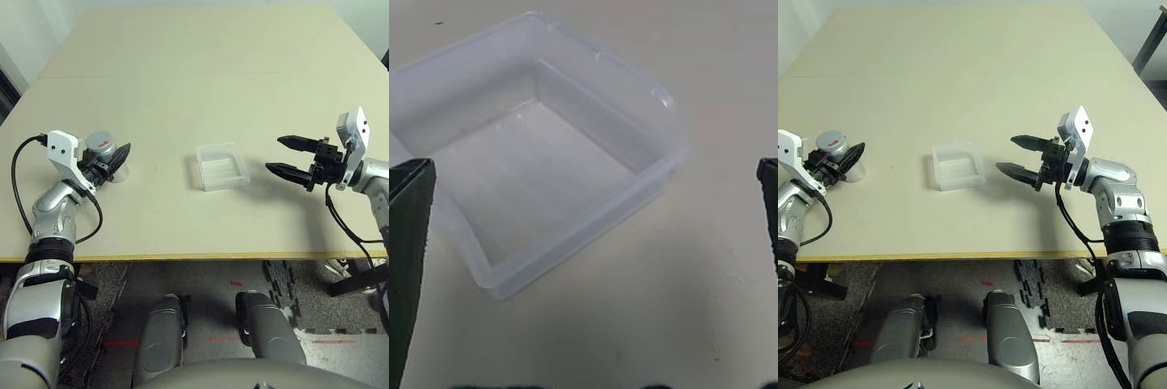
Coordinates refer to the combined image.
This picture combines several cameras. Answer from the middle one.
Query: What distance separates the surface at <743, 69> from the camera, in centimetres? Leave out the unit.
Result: 29.2
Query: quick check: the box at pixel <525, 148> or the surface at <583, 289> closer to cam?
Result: surface at <583, 289>
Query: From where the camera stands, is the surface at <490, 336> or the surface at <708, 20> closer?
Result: surface at <490, 336>
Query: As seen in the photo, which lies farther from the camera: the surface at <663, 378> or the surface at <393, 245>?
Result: surface at <663, 378>
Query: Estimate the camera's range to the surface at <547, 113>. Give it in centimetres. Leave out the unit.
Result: 26.9
